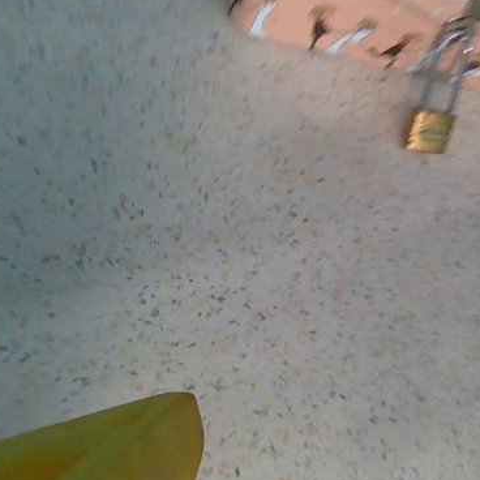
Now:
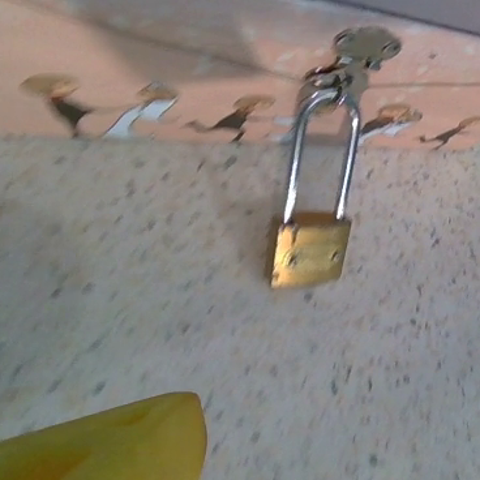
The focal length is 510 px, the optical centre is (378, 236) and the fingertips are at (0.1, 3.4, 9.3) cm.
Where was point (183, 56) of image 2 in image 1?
[391, 3]
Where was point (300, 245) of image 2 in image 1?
[428, 123]
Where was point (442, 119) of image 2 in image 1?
out of view
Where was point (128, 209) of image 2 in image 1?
[333, 93]
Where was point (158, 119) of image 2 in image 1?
[357, 43]
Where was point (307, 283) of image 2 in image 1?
[427, 150]
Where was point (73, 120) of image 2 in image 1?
[316, 38]
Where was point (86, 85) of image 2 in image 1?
[338, 14]
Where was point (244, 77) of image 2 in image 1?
[414, 20]
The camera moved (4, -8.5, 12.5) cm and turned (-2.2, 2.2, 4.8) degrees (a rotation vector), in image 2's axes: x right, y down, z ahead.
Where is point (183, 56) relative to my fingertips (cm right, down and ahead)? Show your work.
Same point in image 1: (391, 3)
Lens distortion: small
Corrected for the turn = (391, 3) rotated by (2.2, -2.2, -4.8) degrees = (351, -21)
Parallax in x = 351 - 183 = 168 px
Pixels from centre = 351 - 378 = -27 px
Depth = (focal length * move right - pixels from centre * move ahead) / parallax = (510 * 4 - (-27) * 12.5) / 168 = (2040 - (-337.5)) / 168 = 2377.5 / 168 = 14.2 cm
Right of the camera = (x - centre x) * depth / focal length = (183 - 378) * 14.2 / 510 = -5.4 cm
Down from the camera = (y - centre y) * depth / focal length = (56 - 236) * 14.2 / 510 = -5.0 cm
Offset = (right, down, depth) - fingertips = (-5.4, -5.0, 14.2) - (0.1, 3.4, 9.3) = (-5.5, -8.4, 4.9) cm
Is that point where the fingertips would close? no
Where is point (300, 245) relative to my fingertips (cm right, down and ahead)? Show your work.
Same point in image 1: (428, 123)
Lens distortion: small
Corrected for the turn = (428, 123) rotated by (2.2, -2.2, -4.8) degrees = (398, 100)
Parallax in y = 100 - 245 = -145 px
Pixels from centre = 100 - 236 = -136 px
Depth = (focal length * move down - pixels from centre * move ahead) / parallax = (510 * (-8.5) - (-136) * 12.5) / (-145) = (-4335 - (-1700)) / (-145) = -2635 / (-145) = 18.2 cm
Right of the camera = (x - centre x) * depth / focal length = (300 - 378) * 18.2 / 510 = -2.8 cm
Down from the camera = (y - centre y) * depth / focal length = (245 - 236) * 18.2 / 510 = 0.3 cm
Offset = (right, down, depth) - fingertips = (-2.8, 0.3, 18.2) - (0.1, 3.4, 9.3) = (-2.9, -3.1, 8.9) cm
Is that point where the fingertips would close? no
